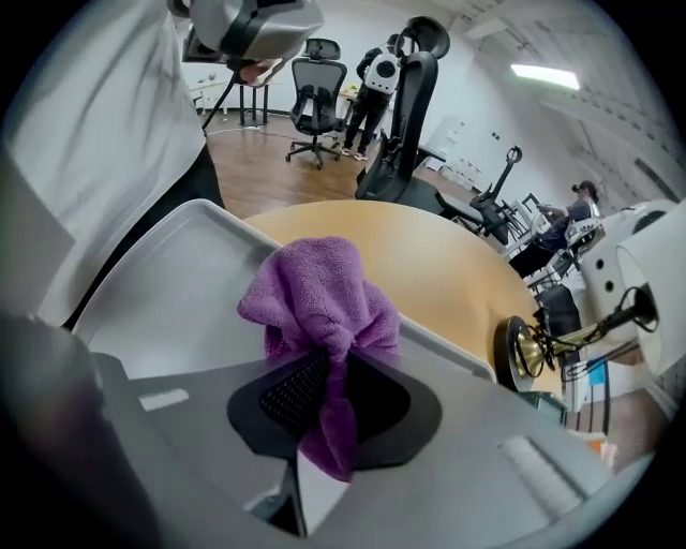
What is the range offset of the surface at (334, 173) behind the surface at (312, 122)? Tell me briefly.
444 mm behind.
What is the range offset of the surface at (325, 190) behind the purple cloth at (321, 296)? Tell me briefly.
1320 mm behind.
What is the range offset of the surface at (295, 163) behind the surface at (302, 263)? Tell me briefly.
1427 mm behind.
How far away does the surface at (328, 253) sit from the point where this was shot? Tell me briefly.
Roughly 109 mm.
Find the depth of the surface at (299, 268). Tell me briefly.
Somewhere near 106 mm.
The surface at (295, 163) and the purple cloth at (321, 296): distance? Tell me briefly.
Somewhere around 1915 mm.
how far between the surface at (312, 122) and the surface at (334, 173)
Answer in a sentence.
I'd say 560 mm.
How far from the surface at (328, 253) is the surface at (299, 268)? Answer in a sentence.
I get 22 mm.
